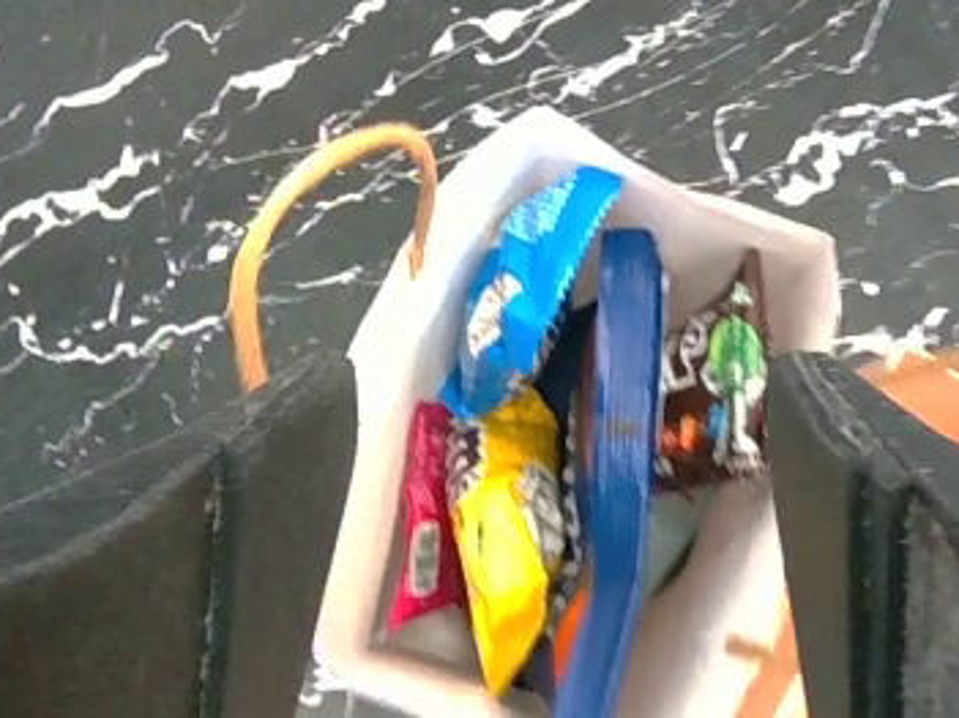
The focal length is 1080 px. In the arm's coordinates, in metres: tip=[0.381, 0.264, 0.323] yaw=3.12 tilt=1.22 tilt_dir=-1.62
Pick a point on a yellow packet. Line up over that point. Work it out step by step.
Yellow packet: at (506, 517)
Where the gripper would land: (523, 504)
Gap right in the picture ≈ -0.004 m
Gap up in the picture ≈ -0.004 m
Picture right, in the arm's axes = (cos(yaw), sin(yaw)) = (cos(3.12), sin(3.12)) = (-1.000, 0.022)
Picture up, in the arm's axes = (-sin(yaw), cos(yaw)) = (-0.022, -1.000)
Move = gap right × picture right + gap up × picture up = -0.004 × (-1.000, 0.022) + (-0.004) × (-0.022, -1.000) = (0.004, 0.004) m
Target = tip + move = (0.381, 0.264) + (0.004, 0.004) = (0.385, 0.268) m
Distance to move = √(0.004² + 0.004²) = 0.006 m
Lined up already (within 0.02 m)? 0.006 < 0.02, so yes
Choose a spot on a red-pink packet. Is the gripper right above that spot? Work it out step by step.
Red-pink packet: at (430, 585)
Where the gripper would land: (523, 504)
Gap right in the picture ≈ -0.028 m
Gap up in the picture ≈ -0.022 m
Picture right, in the arm's axes = (cos(yaw), sin(yaw)) = (cos(3.12), sin(3.12)) = (-1.000, 0.022)
Picture up, in the arm's axes = (-sin(yaw), cos(yaw)) = (-0.022, -1.000)
Move = gap right × picture right + gap up × picture up = -0.028 × (-1.000, 0.022) + (-0.022) × (-0.022, -1.000) = (0.028, 0.021) m
Target = tip + move = (0.381, 0.264) + (0.028, 0.021) = (0.409, 0.285) m
Distance to move = √(0.028² + 0.021²) = 0.035 m
Lined up (within 0.02 m)? 0.035 ≥ 0.02, so no
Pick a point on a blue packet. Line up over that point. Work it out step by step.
Blue packet: at (520, 290)
Where the gripper would land: (523, 504)
Gap right in the picture ≈ -0.003 m
Gap up in the picture ≈ 0.049 m
Picture right, in the arm's axes = (cos(yaw), sin(yaw)) = (cos(3.12), sin(3.12)) = (-1.000, 0.022)
Picture up, in the arm's axes = (-sin(yaw), cos(yaw)) = (-0.022, -1.000)
Move = gap right × picture right + gap up × picture up = -0.003 × (-1.000, 0.022) + 0.049 × (-0.022, -1.000) = (0.002, -0.049) m
Target = tip + move = (0.381, 0.264) + (0.002, -0.049) = (0.383, 0.215) m
Distance to move = √(0.002² + (-0.049)²) = 0.049 m
Lined up already (within 0.02 m)? 0.049 ≥ 0.02, so no
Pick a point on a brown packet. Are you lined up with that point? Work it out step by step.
Brown packet: at (714, 359)
Where the gripper would land: (523, 504)
Gap right in the picture ≈ 0.049 m
Gap up in the picture ≈ 0.034 m
Picture right, in the arm's axes = (cos(yaw), sin(yaw)) = (cos(3.12), sin(3.12)) = (-1.000, 0.022)
Picture up, in the arm's axes = (-sin(yaw), cos(yaw)) = (-0.022, -1.000)
Move = gap right × picture right + gap up × picture up = 0.049 × (-1.000, 0.022) + 0.034 × (-0.022, -1.000) = (-0.050, -0.033) m
Target = tip + move = (0.381, 0.264) + (-0.050, -0.033) = (0.331, 0.231) m
Distance to move = √((-0.050)² + (-0.033)²) = 0.060 m
Lined up (within 0.02 m)? 0.060 ≥ 0.02, so no
